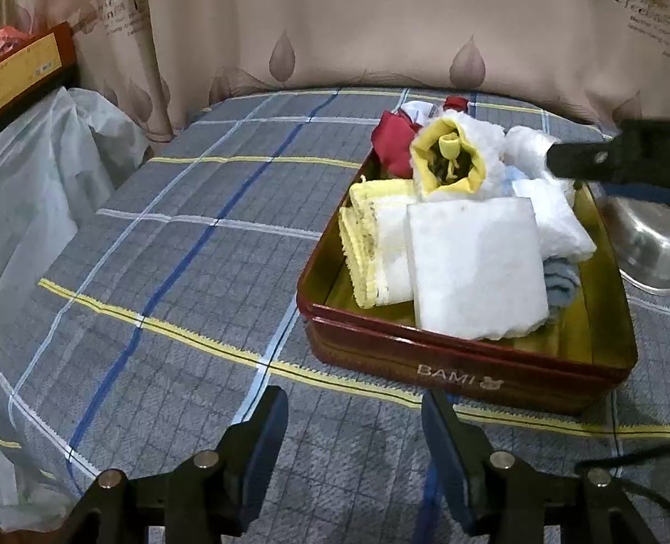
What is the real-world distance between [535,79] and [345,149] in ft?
1.061

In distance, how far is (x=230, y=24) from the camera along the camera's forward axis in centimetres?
45.3

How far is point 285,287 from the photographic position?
0.742 feet

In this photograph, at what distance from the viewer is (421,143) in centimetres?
18.4

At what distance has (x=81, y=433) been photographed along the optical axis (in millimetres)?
155

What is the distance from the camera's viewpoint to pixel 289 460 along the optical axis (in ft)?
0.481

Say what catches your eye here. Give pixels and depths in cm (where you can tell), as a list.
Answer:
- leaf-print curtain (387, 31): 40.8 cm
- yellow-edged towel (371, 247): 18.4 cm
- upturned steel bowl (648, 247)
- red cloth (393, 142): 23.3 cm
- folded white cloth (476, 263): 15.8 cm
- red tin (471, 363): 13.9 cm

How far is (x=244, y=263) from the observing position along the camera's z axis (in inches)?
9.65

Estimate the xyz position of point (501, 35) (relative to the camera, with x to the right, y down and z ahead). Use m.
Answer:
(0.229, -0.347, 0.357)

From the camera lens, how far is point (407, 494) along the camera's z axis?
0.129m

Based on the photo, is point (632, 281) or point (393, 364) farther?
point (632, 281)

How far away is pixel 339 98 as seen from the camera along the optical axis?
0.463m

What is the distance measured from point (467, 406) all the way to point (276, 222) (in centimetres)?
19.9

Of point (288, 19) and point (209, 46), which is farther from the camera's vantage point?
point (209, 46)

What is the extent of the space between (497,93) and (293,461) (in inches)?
20.76

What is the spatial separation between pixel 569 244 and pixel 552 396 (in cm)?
8.7

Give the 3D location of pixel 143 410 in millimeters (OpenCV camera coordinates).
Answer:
(-116, 79, 168)

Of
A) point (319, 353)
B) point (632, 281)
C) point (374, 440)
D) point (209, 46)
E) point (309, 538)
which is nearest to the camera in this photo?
point (309, 538)
